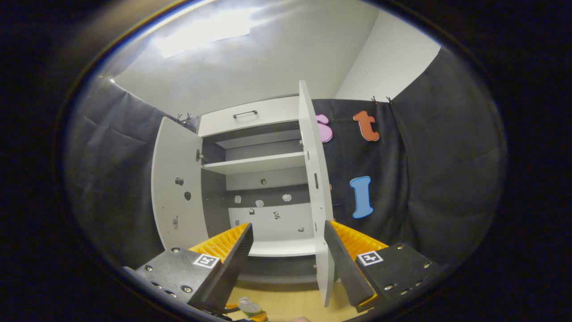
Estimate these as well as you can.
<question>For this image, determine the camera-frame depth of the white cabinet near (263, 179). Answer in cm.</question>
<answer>82.3 centimeters.</answer>
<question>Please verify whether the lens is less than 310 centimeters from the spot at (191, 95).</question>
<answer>Yep.</answer>
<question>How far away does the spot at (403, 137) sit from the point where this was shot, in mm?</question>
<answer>846 millimeters.</answer>
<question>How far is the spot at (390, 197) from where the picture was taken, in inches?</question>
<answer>32.1 inches.</answer>
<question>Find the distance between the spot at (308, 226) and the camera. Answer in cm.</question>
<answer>75.5 centimeters.</answer>
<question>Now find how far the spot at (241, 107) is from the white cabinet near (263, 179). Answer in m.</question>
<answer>0.466 meters.</answer>
